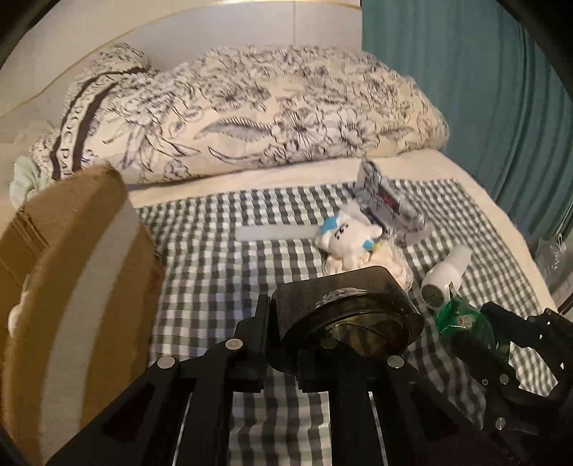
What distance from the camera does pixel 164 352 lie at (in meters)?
0.18

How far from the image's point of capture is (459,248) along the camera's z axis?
21.0 centimetres

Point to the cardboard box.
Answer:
[72, 287]

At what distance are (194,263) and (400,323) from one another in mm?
239

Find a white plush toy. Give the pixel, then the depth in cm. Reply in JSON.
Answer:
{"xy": [347, 237], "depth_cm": 21.7}

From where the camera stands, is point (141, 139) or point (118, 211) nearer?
point (118, 211)

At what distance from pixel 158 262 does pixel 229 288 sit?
9.0 cm

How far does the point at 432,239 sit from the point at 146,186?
0.54 metres

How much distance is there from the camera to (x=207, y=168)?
37.5 cm

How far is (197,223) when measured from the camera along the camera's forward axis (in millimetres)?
309

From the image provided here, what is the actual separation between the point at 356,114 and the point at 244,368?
47.2 centimetres

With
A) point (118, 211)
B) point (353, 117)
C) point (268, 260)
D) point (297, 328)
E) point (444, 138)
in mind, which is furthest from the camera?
point (444, 138)

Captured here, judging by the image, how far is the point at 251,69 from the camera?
1.440 ft

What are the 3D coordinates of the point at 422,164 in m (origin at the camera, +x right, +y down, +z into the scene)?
(0.345, -0.196, 0.422)

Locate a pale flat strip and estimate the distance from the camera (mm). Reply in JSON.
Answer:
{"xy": [276, 232], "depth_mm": 287}

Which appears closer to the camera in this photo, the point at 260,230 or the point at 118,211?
the point at 118,211

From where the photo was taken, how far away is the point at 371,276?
4.13 inches

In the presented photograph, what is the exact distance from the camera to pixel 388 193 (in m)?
0.23

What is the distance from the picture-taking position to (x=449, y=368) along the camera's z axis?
14.2cm

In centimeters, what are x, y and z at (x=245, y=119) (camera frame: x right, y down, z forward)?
(-5.8, -22.7, 34.6)
